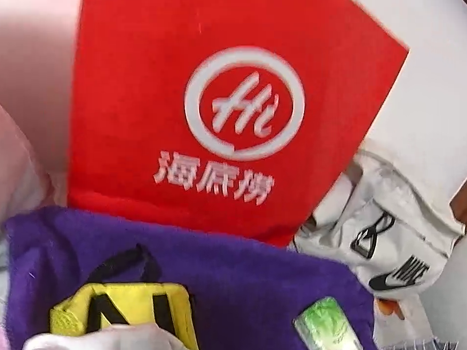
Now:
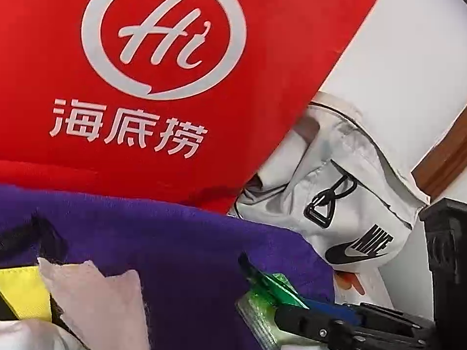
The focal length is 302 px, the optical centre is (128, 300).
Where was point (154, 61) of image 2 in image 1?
[237, 129]
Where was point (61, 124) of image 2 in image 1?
[164, 173]
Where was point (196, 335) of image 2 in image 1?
[260, 347]
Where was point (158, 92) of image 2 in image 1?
[239, 153]
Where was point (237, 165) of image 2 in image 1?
[296, 209]
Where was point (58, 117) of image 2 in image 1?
[162, 167]
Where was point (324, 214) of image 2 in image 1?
[367, 247]
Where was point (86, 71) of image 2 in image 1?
[186, 134]
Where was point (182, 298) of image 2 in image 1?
[250, 317]
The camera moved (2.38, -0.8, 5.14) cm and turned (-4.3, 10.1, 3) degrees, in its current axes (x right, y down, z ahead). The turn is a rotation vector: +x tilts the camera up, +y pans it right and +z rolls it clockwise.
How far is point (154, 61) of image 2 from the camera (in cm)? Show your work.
In image 1: (237, 129)
Lens distortion: too large to triangulate
Depth by eye ≈ 11.9 cm
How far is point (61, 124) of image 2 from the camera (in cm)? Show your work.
In image 1: (164, 173)
Lens distortion: too large to triangulate
Depth by eye ≈ 15.1 cm
